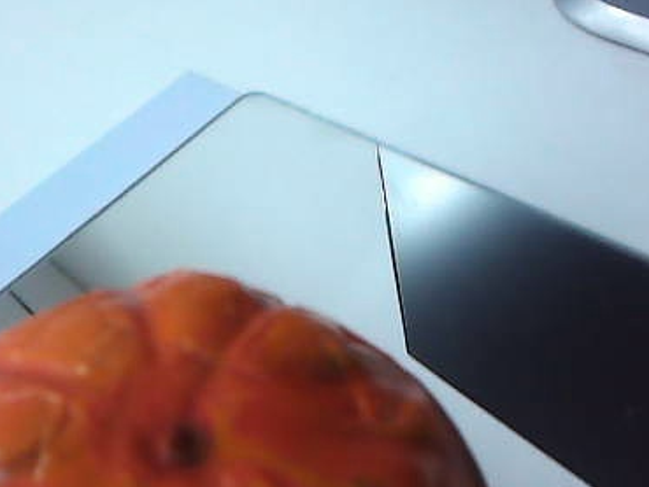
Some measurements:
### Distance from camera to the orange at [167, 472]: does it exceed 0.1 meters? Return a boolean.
false

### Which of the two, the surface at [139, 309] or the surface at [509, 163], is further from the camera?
the surface at [509, 163]

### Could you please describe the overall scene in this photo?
A rounded, lobed orange-red object fills the lower left of the view, looking slightly blurry. Behind it is a flat, glossy surface with a rounded corner that looks pale in one part and dark in another. The surroundings are a pale, bluish white, with part of a silver-edged object in the top right corner.

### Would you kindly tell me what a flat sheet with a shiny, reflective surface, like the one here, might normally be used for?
Possibly for seeing reflections, as with a mirror.

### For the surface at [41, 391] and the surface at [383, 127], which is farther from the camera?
the surface at [383, 127]

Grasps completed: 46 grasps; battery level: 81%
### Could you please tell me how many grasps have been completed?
46 grasps

